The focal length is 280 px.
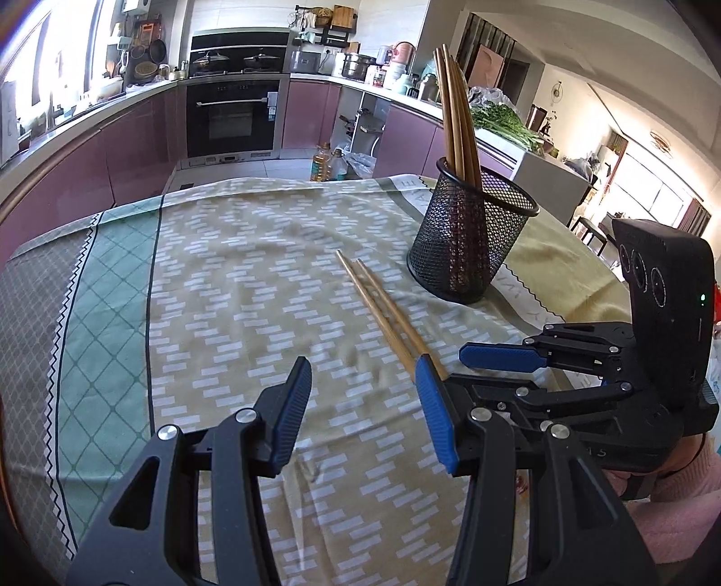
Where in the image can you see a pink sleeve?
(676, 505)

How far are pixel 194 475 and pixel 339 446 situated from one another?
0.263 feet

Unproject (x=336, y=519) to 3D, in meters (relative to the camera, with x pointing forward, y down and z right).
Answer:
(0.096, 0.106, -0.013)

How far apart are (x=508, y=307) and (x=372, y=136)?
1.591 meters

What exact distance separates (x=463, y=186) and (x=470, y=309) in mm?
97

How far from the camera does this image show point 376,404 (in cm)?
14.6

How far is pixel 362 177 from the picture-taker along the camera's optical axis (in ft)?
5.130

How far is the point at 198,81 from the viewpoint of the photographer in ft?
4.308

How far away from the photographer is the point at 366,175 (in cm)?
151.9

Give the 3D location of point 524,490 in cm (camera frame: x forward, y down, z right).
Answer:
(11.0, 11.6, 9.4)

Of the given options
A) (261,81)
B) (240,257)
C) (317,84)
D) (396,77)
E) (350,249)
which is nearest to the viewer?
(240,257)

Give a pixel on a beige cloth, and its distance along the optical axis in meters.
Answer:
(253, 289), 0.183 meters

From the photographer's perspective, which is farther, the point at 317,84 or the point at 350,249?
the point at 317,84

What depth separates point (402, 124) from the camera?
109.8 cm

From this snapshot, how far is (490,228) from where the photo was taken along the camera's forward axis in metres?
0.171

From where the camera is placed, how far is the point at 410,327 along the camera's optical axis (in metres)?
0.188

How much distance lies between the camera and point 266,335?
0.161 metres

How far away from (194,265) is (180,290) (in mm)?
27

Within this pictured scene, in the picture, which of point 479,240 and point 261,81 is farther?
point 261,81
